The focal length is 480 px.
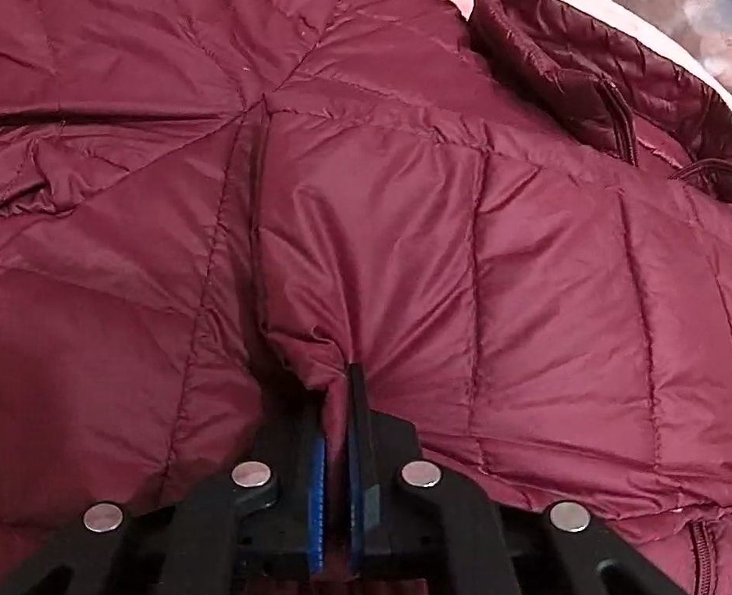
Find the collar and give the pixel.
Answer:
[609, 77]

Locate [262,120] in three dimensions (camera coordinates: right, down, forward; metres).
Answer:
(-0.034, -0.058, 0.148)

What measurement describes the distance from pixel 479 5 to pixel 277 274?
197 millimetres

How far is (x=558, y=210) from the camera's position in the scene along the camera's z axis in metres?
0.165

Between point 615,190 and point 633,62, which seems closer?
point 615,190

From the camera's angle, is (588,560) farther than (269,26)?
No

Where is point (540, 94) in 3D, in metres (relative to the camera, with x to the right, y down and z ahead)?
(0.085, -0.094, 0.203)

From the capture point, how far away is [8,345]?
87 millimetres

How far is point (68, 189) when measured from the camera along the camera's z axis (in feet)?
0.364

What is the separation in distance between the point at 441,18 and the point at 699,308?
19.2 centimetres

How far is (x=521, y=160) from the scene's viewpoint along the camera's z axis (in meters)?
0.172

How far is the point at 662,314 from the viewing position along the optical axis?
0.163 metres

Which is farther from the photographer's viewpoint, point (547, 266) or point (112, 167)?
point (547, 266)

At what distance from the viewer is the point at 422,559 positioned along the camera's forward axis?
69 millimetres

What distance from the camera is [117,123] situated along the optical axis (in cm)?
12.8

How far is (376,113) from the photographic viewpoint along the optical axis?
15.9cm

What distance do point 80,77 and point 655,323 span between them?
0.223m

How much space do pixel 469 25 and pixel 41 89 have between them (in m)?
0.213
